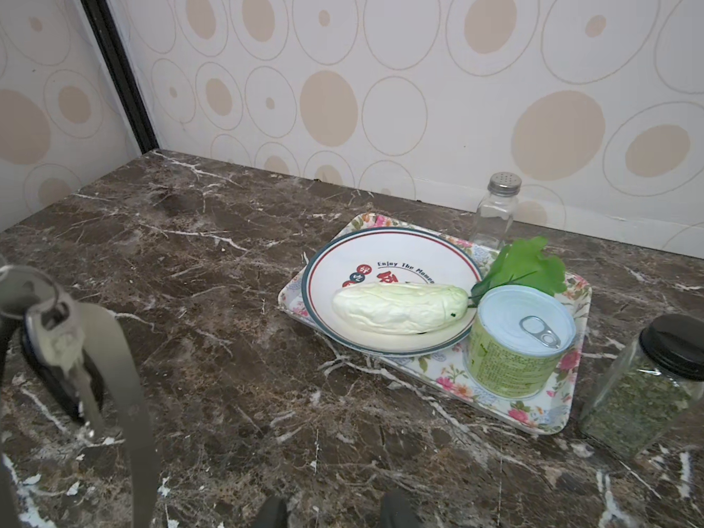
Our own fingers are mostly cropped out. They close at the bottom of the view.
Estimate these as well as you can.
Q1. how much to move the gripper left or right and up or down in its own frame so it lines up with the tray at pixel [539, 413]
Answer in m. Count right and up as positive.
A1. 0.176, -0.120

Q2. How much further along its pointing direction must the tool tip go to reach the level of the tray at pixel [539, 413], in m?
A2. 0.176

